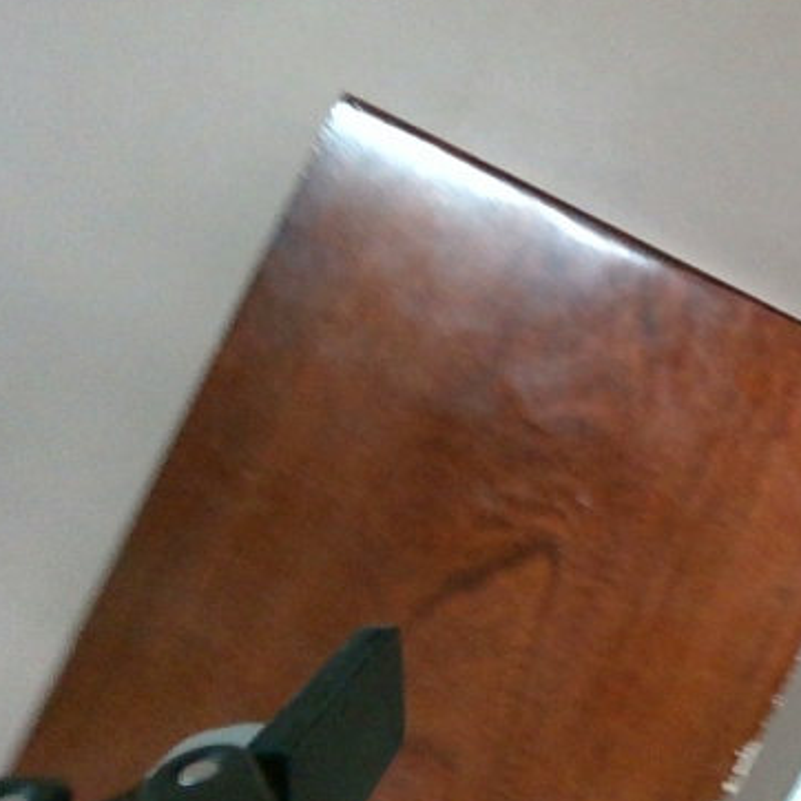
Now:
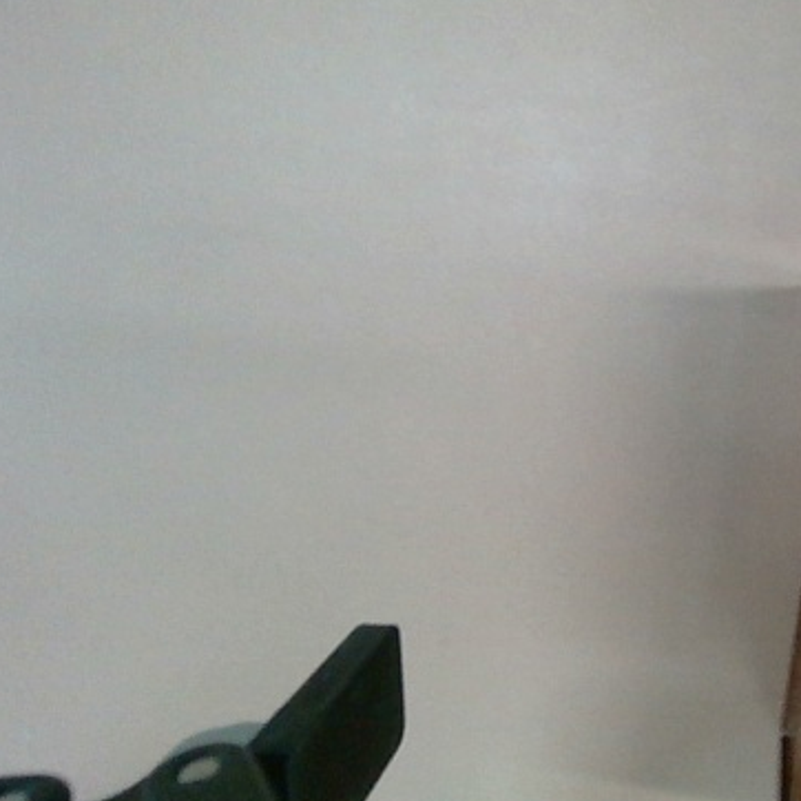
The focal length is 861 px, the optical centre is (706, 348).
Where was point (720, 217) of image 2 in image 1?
[432, 90]
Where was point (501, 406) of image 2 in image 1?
[156, 210]
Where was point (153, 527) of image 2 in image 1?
out of view
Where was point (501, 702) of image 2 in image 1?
[28, 529]
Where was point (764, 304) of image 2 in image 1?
hidden
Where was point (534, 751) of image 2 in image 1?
[38, 597]
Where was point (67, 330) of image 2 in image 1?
out of view
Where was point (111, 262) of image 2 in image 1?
out of view
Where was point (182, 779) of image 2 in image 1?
on the gripper
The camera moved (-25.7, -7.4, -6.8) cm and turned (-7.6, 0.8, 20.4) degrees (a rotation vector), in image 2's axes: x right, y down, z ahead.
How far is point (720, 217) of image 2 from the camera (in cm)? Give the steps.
Same point in image 1: (432, 90)
Lens distortion: small
Corrected for the turn = (432, 90) rotated by (7.6, -0.8, -20.4) degrees = (310, 83)
Shift in x = 310 − 720 = -410 px
Pixels from centre = 310 − 706 = -396 px
Depth = (focal length × move right − pixels from centre × move ahead) / shift = (861 × (-25.7) − (-396) × (-6.8)) / (-410) = (-22127.7 − 2692.8) / (-410) = -24820.5 / (-410) = 60.5 cm
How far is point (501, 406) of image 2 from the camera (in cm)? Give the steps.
Same point in image 1: (156, 210)
Lens distortion: small
Corrected for the turn = (156, 210) rotated by (7.6, -0.8, -20.4) degrees = (96, 301)
Shift in x = 96 − 501 = -405 px
Pixels from centre = 96 − 706 = -610 px
Depth = (focal length × move right − pixels from centre × move ahead) / shift = (861 × (-25.7) − (-610) × (-6.8)) / (-405) = (-22127.7 − 4148) / (-405) = -26275.7 / (-405) = 64.9 cm
